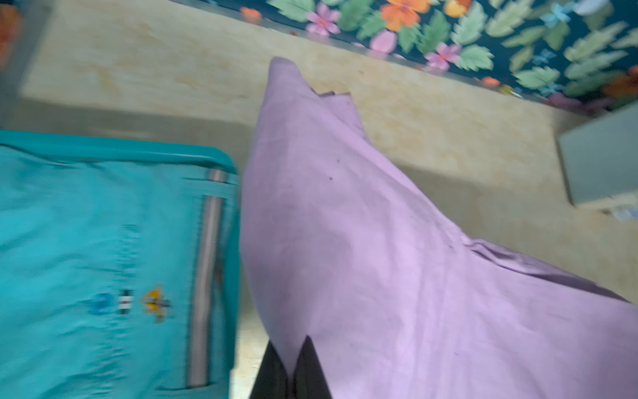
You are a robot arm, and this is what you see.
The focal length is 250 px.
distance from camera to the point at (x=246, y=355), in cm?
About 30.3 centimetres.
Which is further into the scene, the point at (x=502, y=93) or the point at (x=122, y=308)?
The point at (x=502, y=93).
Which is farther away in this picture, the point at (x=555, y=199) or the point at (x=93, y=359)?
The point at (x=555, y=199).
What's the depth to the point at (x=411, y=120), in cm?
About 48.3 centimetres.
